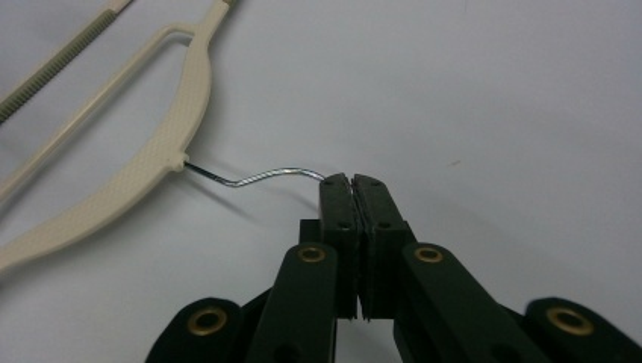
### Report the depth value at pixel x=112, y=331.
12 centimeters

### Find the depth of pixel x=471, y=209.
13 centimeters

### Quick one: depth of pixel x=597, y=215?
13 centimeters

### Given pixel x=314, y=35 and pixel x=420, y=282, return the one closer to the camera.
pixel x=420, y=282

